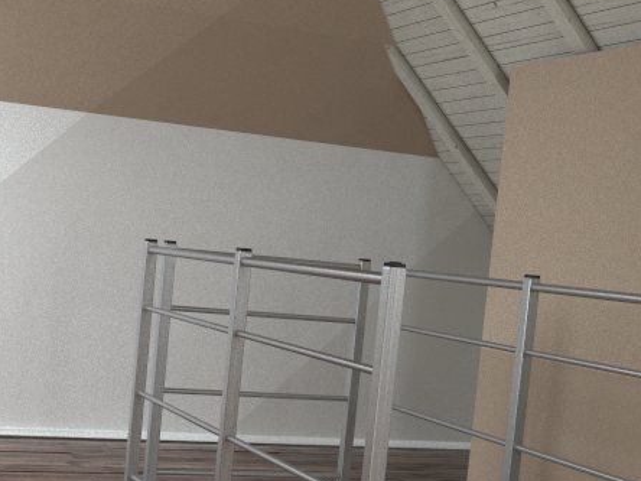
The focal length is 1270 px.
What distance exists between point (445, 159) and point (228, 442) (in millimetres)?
2907

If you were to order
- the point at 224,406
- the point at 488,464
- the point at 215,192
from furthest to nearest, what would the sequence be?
the point at 215,192 → the point at 488,464 → the point at 224,406

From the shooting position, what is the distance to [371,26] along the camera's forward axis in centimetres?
517

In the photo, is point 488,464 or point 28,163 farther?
point 28,163

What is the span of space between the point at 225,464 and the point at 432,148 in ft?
9.57

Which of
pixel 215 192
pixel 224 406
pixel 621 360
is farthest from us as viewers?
pixel 215 192

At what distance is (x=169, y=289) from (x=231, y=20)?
1.56 metres

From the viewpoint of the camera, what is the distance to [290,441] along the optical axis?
5.42 metres

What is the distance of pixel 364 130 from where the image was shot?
549 centimetres

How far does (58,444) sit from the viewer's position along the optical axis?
190 inches

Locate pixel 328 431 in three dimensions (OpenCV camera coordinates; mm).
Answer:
(35, 835, 5515)

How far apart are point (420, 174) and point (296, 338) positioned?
0.92 metres

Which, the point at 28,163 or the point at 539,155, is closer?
the point at 539,155

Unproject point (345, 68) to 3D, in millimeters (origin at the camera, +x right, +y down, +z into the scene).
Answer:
(100, -694, 5262)

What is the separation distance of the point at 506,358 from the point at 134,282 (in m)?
1.60

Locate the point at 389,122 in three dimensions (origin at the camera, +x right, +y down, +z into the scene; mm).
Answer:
(290, -499, 5493)

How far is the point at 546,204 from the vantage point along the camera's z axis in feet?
14.0

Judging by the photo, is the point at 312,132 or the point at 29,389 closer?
the point at 29,389

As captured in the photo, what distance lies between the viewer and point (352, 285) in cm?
554

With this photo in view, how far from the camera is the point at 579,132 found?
4154 millimetres

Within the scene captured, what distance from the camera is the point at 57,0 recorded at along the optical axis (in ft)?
15.5

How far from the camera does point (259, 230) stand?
536 centimetres

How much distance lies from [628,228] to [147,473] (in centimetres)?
162
